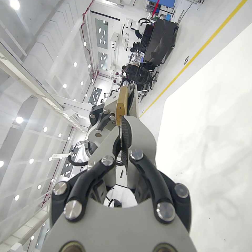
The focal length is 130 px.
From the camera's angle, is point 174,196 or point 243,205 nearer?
point 174,196

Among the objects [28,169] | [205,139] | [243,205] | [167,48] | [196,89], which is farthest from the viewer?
[28,169]

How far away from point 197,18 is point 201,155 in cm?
331.9

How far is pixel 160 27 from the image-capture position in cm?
353.7

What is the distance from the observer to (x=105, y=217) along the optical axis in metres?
0.067

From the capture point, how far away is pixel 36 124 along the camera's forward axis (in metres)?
4.885

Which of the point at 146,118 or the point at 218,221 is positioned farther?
the point at 146,118

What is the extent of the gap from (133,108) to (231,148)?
23.4cm

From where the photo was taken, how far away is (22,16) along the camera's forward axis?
308.3 centimetres

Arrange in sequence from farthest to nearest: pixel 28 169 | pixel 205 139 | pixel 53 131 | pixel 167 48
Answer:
pixel 53 131, pixel 28 169, pixel 167 48, pixel 205 139

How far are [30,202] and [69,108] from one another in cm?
498.4

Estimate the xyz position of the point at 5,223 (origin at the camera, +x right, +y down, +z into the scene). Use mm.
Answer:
(-4817, 3990, 4327)

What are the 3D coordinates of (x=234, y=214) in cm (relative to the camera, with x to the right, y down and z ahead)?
(19.6, 16.1, 22.4)

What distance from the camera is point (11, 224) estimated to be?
15.026 feet

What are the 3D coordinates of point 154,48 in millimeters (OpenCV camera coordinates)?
(915, -2405, 3817)

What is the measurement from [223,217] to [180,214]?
0.262 metres

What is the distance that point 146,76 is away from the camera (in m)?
4.786

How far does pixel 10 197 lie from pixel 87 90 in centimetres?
645.2

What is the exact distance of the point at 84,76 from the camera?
23.738 feet

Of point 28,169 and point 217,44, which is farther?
point 28,169

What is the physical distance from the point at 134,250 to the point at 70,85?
7.237 meters

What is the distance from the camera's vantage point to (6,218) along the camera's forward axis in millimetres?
4294

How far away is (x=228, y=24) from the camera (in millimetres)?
1482
